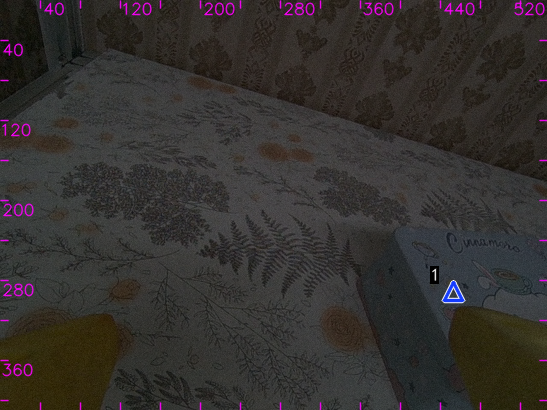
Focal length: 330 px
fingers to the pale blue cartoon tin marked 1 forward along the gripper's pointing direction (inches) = 4.6
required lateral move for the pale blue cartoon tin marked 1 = right
